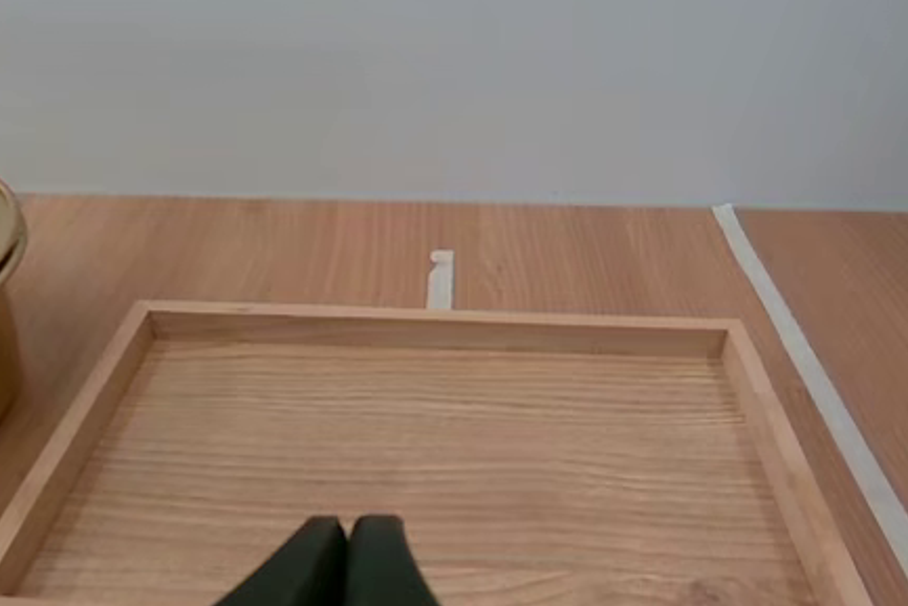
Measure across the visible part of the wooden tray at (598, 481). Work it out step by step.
Actual span ≈ 25.6 cm
Edges: (23, 483), (829, 515)
Span in the image = √((829 − 23)² + (515 − 483)²) = 807 px
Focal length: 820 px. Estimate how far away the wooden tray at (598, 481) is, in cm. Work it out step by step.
Depth = focal length × actual span / span in the image = 820 × 25.6 / 807 = 26.0 cm
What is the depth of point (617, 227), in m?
0.456
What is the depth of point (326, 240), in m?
0.441
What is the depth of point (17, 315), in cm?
38.0
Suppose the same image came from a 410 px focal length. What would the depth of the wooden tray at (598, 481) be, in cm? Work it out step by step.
Depth = focal length × actual span / span in the image = 410 × 25.6 / 807 = 13.0 cm
